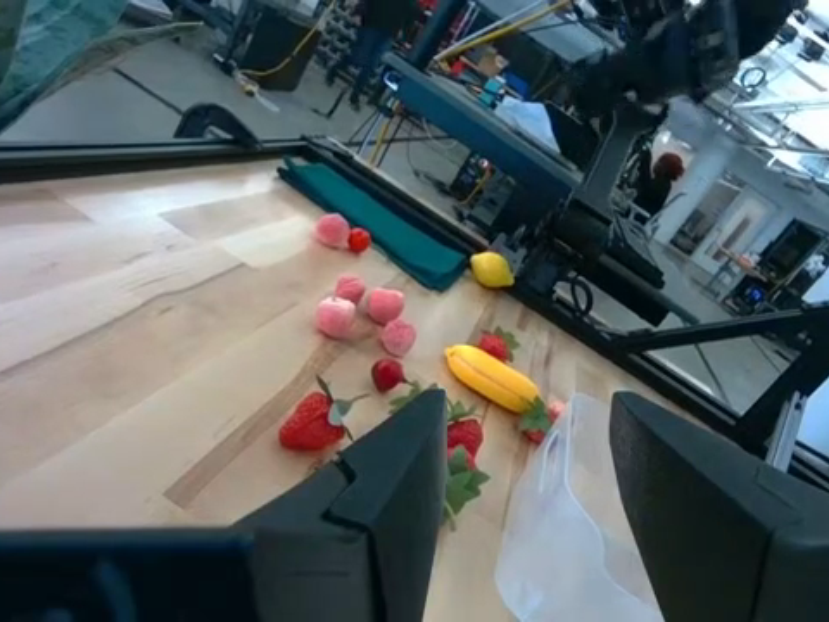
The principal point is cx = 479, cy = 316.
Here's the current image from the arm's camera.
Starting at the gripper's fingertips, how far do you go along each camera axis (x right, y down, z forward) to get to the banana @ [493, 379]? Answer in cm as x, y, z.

(0.0, 2.8, 31.2)

